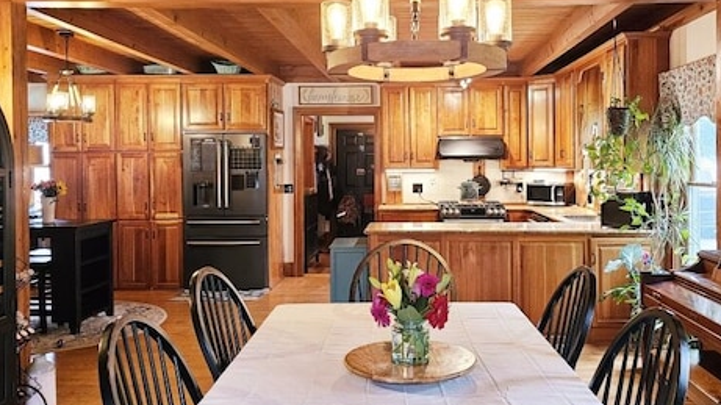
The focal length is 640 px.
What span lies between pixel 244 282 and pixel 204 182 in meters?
1.15

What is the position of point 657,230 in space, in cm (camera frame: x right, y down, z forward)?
(199, 19, 420)

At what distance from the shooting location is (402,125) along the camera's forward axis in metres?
7.52

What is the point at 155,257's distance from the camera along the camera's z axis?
7.08m

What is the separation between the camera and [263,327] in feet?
8.43

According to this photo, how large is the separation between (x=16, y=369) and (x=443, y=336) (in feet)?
7.74

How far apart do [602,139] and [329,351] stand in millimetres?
3193

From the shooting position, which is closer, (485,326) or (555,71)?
(485,326)

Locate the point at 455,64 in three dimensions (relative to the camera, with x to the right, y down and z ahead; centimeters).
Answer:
(37, -53, 243)

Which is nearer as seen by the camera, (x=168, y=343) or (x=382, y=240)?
(x=168, y=343)

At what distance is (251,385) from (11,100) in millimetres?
2674

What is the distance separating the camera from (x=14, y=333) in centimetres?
340

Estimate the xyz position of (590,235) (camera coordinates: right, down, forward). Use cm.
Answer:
(168, 24, 461)

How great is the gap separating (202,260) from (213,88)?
1.84 m

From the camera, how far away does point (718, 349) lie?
98.9 inches

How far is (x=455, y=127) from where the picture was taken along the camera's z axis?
746cm

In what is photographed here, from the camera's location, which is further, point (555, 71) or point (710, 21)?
point (555, 71)

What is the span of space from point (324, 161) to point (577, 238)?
6.32 m

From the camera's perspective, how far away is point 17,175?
3.73 metres

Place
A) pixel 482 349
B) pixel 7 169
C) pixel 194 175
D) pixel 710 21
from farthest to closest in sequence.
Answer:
pixel 194 175
pixel 710 21
pixel 7 169
pixel 482 349

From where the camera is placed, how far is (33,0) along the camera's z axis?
146 inches

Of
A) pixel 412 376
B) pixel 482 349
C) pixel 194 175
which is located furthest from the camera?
pixel 194 175

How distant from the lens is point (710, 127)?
4.41 metres
